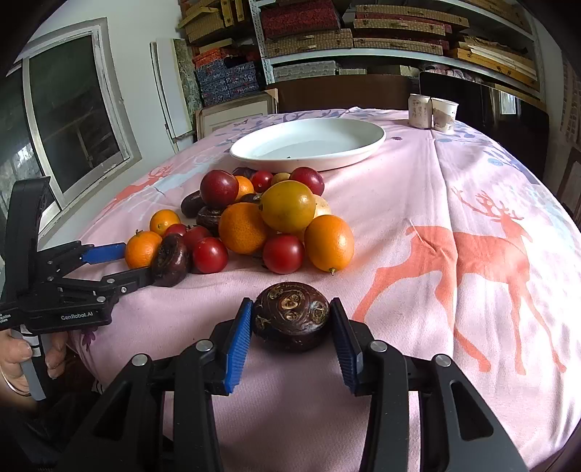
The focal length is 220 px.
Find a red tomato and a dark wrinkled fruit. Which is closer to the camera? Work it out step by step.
Red tomato: at (283, 253), depth: about 15.1 cm
Dark wrinkled fruit: at (289, 312), depth: about 10.2 cm
Compare the depths: 10.2 < 15.1
Closer: dark wrinkled fruit
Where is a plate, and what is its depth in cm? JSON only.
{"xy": [317, 143], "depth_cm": 37.5}
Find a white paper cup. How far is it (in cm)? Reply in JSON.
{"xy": [445, 109], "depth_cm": 36.5}
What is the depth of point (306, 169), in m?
0.22
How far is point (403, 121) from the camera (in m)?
0.49
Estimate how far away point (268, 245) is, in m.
0.16
